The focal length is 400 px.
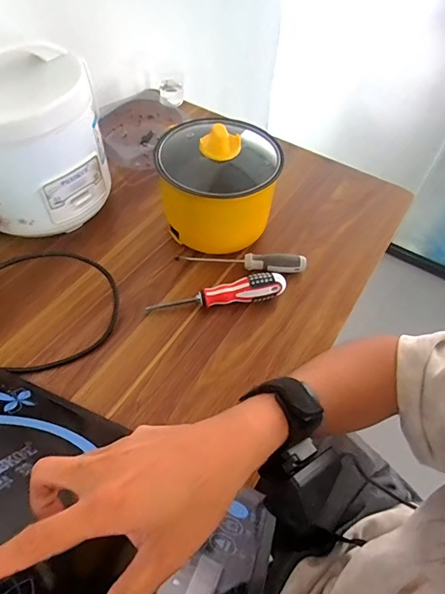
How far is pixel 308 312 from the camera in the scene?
1.798 ft

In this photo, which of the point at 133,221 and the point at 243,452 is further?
the point at 133,221

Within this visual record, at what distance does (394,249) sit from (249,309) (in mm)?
1275

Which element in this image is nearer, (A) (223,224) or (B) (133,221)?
(A) (223,224)

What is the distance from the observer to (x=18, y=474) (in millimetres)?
310

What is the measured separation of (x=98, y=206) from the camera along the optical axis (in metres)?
0.614

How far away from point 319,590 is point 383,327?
1241mm

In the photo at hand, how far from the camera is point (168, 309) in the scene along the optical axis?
0.532 metres

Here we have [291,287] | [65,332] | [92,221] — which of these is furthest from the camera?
[92,221]

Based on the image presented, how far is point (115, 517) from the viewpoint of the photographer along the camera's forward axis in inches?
8.89

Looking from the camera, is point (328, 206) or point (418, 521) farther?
point (328, 206)

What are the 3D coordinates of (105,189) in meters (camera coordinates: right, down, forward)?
(-0.182, -0.167, 0.614)

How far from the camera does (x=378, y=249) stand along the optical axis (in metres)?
0.647

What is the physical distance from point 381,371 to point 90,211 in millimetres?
462

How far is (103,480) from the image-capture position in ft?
0.782

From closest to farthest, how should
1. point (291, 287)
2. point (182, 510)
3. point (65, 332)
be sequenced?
point (182, 510) < point (65, 332) < point (291, 287)

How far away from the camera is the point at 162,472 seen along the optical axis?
0.235 meters

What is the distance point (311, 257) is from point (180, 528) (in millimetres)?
464

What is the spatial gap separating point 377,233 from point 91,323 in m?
0.478

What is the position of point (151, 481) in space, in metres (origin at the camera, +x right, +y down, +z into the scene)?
(-0.041, 0.107, 0.232)

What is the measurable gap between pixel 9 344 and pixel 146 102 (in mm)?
565

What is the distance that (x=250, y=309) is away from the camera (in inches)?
21.22

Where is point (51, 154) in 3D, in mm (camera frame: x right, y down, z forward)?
(-219, -183, 505)
